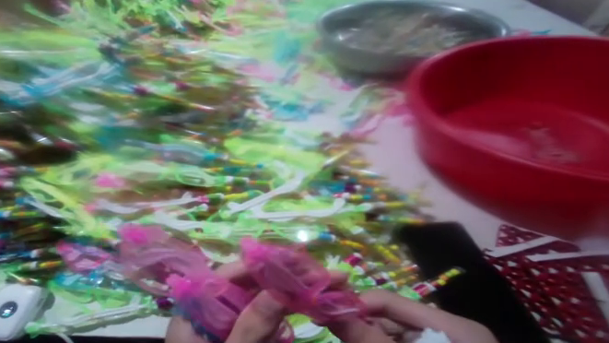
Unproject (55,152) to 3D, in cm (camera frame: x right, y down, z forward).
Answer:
(-29.2, -3.2, 28.0)

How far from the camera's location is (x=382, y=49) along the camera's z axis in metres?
0.668

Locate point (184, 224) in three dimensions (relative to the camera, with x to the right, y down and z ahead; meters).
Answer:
(-0.125, 0.076, 0.288)

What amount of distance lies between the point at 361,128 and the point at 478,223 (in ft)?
0.824

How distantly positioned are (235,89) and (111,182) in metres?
0.349

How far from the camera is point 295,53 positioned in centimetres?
73.6

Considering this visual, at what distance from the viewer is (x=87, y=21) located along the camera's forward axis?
627 mm

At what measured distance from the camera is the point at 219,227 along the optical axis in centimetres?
29.8

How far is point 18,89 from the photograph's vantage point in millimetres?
232

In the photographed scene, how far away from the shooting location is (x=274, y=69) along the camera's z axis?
0.689 m

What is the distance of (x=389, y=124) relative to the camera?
1.930ft

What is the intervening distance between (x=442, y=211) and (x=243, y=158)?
11.46 inches

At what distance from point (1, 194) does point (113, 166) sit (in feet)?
0.463

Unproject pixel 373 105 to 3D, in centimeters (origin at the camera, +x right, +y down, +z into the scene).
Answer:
(11.8, -16.2, 60.5)

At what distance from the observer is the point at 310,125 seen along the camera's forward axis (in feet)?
1.801

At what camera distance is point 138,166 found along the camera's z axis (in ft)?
0.906

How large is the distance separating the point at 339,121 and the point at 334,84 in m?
0.159
